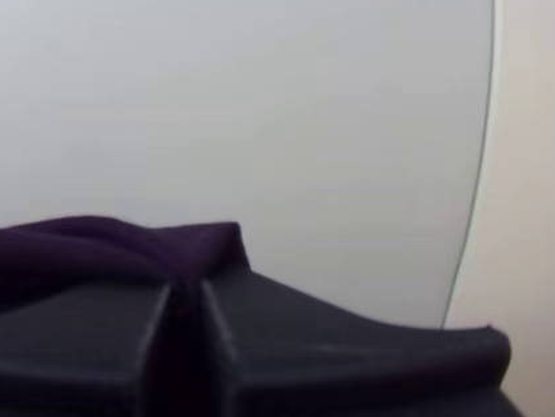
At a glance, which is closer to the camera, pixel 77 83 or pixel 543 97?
pixel 77 83

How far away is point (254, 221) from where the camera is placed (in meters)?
0.60

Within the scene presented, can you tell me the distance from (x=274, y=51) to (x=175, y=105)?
5.60 inches

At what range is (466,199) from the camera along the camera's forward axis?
758 millimetres

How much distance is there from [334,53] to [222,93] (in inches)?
6.40

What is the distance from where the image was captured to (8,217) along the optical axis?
1.533 feet

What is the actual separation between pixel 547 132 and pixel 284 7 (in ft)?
1.90

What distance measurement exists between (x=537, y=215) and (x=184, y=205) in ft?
2.32

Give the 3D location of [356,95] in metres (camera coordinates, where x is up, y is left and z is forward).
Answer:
(0.150, -0.110, 0.604)

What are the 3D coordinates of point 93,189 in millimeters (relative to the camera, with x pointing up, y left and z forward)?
(19, 211, 499)

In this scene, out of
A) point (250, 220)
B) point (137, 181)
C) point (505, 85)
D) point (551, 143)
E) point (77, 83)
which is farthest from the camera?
point (551, 143)

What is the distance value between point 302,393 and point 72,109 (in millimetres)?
495

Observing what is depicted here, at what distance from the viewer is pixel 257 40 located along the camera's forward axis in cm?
52.8

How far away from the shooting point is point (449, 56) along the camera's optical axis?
65.3 cm

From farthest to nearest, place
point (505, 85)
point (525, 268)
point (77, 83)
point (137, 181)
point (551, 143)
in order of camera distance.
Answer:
point (525, 268), point (551, 143), point (505, 85), point (137, 181), point (77, 83)

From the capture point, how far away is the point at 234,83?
53.2 cm

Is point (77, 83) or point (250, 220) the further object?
point (250, 220)

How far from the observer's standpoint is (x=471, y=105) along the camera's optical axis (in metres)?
0.70

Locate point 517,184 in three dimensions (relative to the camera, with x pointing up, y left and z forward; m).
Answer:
(0.029, -0.453, 0.775)

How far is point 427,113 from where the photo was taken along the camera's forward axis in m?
0.67

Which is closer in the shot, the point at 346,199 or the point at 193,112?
the point at 193,112

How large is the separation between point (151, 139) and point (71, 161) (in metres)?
0.10

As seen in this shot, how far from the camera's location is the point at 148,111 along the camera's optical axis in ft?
1.64
